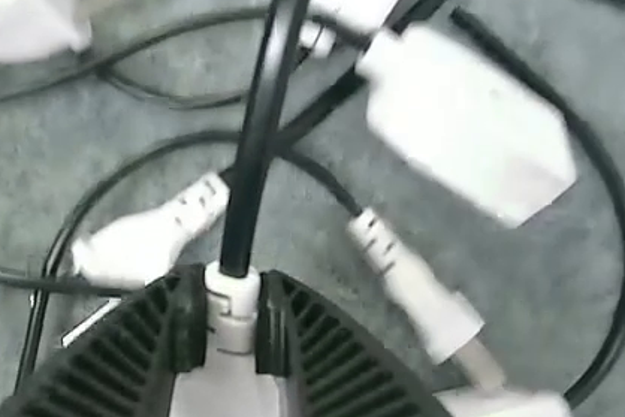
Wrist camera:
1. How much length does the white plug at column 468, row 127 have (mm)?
57 millimeters
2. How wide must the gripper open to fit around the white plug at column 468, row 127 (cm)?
3.3 centimeters
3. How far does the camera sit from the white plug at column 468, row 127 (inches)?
6.1 inches
